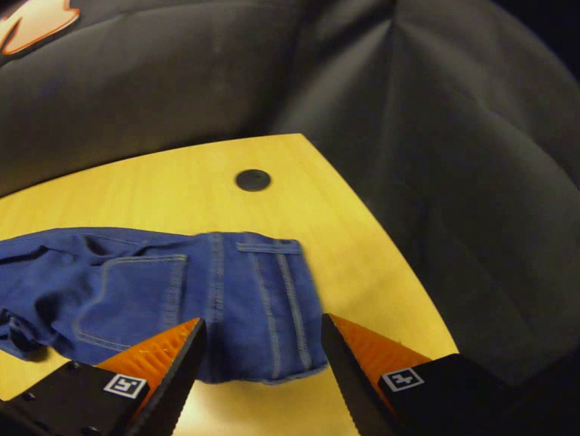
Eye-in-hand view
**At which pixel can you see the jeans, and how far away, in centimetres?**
(131, 289), 17.5 centimeters

